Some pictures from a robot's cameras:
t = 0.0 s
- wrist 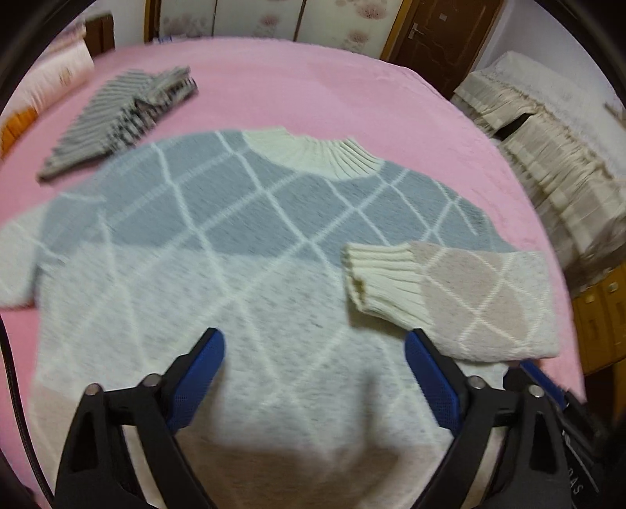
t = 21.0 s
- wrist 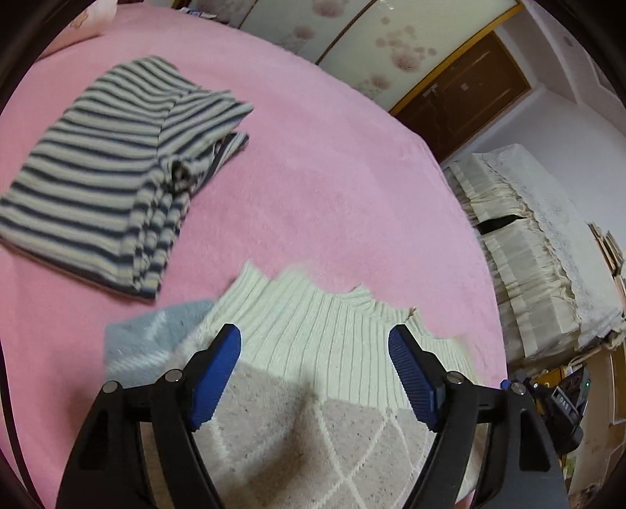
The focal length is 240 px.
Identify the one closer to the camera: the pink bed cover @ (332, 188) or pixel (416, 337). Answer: pixel (416, 337)
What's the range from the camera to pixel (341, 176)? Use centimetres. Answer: 37.6
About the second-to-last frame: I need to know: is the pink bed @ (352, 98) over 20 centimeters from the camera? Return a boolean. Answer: True
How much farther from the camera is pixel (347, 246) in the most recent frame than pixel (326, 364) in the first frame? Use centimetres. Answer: 14.8
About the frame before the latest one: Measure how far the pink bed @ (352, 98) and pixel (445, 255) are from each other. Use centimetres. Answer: 39.0
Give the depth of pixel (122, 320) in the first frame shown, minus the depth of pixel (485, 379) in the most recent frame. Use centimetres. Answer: -22.5
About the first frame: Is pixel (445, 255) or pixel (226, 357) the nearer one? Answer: pixel (226, 357)
